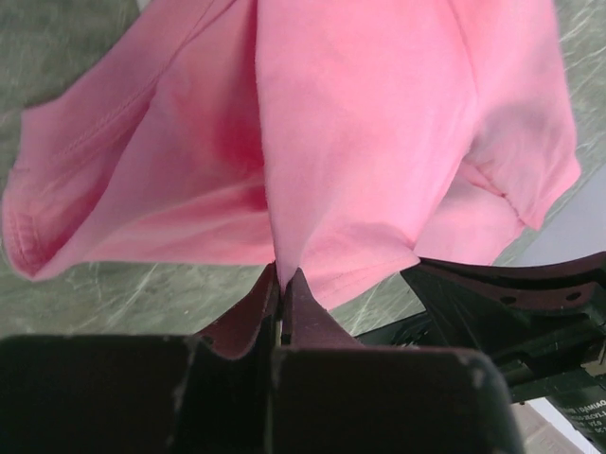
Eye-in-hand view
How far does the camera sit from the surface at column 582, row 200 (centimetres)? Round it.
71 cm
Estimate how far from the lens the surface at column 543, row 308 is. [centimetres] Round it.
19 cm
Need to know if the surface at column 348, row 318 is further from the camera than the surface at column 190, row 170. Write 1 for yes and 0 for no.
1
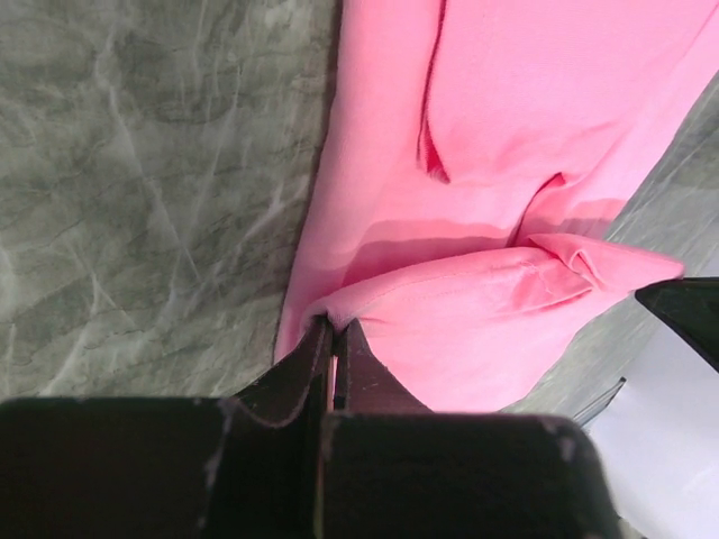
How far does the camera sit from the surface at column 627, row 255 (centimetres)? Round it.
22 cm
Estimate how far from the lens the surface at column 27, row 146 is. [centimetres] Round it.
9 cm
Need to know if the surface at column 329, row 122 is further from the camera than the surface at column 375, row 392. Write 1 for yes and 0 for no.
1
